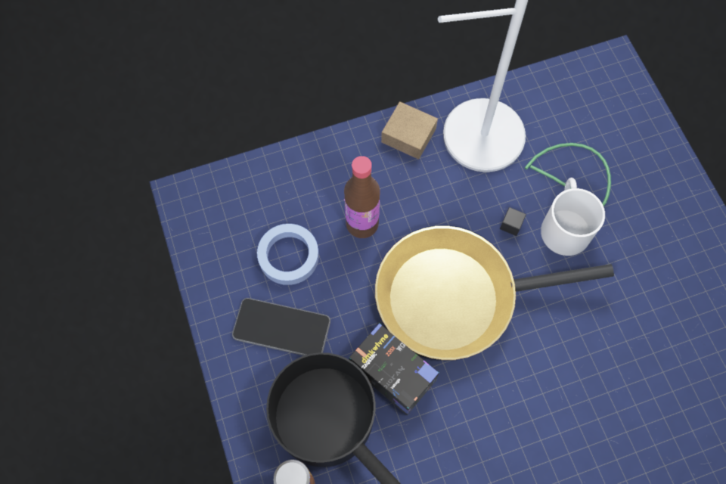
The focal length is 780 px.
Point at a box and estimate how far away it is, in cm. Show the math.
Pixel: (409, 130)
Endpoints: (389, 120), (429, 139)
Size in pixels = √((429 − 389)² + (139 − 120)²) = 44 px
True size ≈ 8.4 cm
Distance = focal length × true size / size in pixels = 780 × 8.4 / 44 = 148.9 cm
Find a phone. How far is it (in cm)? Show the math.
Pixel: (280, 327)
Endpoints: (237, 317), (326, 338)
Size in pixels = √((326 − 237)² + (338 − 317)²) = 91 px
True size ≈ 16.0 cm
Distance = focal length × true size / size in pixels = 780 × 16.0 / 91 = 137.1 cm
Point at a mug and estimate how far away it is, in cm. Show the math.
Pixel: (573, 218)
Endpoints: (552, 250), (591, 193)
Size in pixels = √((591 − 552)² + (250 − 193)²) = 69 px
True size ≈ 12.1 cm
Distance = focal length × true size / size in pixels = 780 × 12.1 / 69 = 136.8 cm
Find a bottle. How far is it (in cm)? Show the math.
Pixel: (361, 200)
Endpoints: (344, 197), (379, 197)
Size in pixels = 379 − 344 = 35 px
True size ≈ 5.8 cm
Distance = focal length × true size / size in pixels = 780 × 5.8 / 35 = 129.3 cm
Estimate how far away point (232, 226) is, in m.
1.427
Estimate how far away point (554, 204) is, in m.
1.375
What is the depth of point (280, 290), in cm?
138.1
